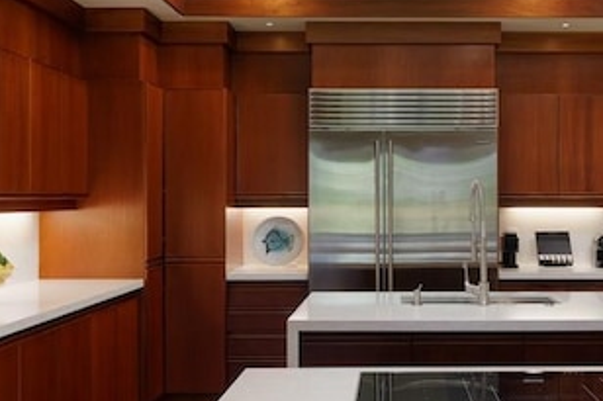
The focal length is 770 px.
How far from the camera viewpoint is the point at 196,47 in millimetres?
5219

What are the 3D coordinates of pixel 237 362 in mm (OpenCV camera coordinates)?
(-413, 1084, 5212)

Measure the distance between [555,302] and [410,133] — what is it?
5.85 feet

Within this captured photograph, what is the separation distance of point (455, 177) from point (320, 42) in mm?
1254

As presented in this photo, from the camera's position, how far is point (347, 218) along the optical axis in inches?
199

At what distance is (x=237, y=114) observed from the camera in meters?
5.44

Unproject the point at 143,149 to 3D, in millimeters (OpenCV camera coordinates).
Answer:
(-940, -307, 4835)

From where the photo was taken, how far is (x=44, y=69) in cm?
430

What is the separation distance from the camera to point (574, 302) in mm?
3537

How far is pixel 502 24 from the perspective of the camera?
16.3 ft

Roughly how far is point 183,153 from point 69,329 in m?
1.75

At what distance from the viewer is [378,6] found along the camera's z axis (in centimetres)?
485

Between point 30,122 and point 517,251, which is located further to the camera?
point 517,251

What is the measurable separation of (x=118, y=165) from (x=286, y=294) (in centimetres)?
136

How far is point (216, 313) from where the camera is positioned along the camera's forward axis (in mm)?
5200

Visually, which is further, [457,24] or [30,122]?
[457,24]

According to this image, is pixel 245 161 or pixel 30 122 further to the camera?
pixel 245 161

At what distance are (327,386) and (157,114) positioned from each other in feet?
11.3

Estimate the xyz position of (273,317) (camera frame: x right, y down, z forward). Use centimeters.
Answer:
(-18, 79, 521)

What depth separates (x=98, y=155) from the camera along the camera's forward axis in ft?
16.0

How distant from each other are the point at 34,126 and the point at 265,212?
1976 millimetres
